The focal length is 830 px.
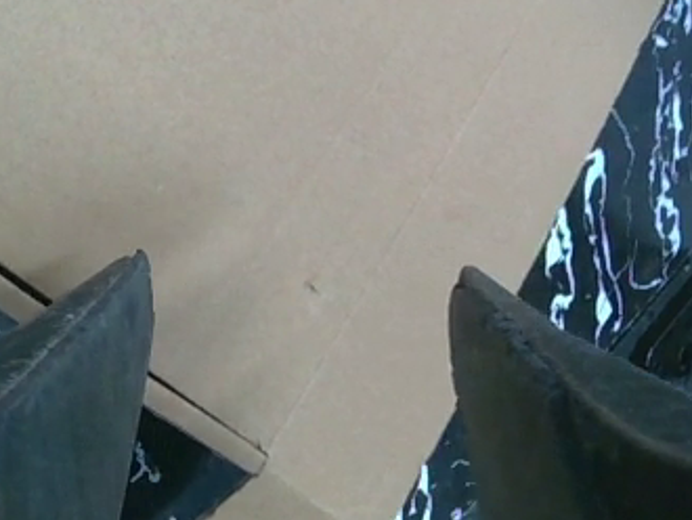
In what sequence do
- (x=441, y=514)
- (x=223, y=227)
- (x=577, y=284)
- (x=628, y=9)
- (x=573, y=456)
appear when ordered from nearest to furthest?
(x=573, y=456) < (x=223, y=227) < (x=628, y=9) < (x=441, y=514) < (x=577, y=284)

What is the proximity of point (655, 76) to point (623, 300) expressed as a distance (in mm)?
121

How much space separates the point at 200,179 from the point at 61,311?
66mm

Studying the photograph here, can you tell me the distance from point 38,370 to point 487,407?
5.9cm

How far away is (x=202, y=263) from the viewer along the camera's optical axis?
0.591ft

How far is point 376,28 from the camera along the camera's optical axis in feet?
0.663

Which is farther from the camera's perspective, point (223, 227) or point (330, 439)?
point (330, 439)

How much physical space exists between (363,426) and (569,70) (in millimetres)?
131

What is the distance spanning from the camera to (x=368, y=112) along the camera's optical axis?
8.08 inches

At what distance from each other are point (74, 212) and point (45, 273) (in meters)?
0.013

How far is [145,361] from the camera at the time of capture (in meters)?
0.143

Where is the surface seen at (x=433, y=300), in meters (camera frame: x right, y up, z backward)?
(0.024, -0.011, -0.236)

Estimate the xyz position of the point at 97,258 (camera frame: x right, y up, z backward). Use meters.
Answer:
(-0.049, 0.000, -0.162)

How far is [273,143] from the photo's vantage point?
0.187 metres

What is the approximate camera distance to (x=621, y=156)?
424 millimetres

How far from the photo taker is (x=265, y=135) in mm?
185

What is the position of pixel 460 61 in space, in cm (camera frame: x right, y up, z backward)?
(3.2, 5.5, -22.7)

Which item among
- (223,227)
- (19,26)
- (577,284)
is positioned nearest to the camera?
(19,26)

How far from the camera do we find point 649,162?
44.6cm

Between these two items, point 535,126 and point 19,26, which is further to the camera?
point 535,126

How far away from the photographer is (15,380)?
0.088 m

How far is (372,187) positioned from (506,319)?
10.3 cm

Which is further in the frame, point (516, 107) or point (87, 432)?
point (516, 107)
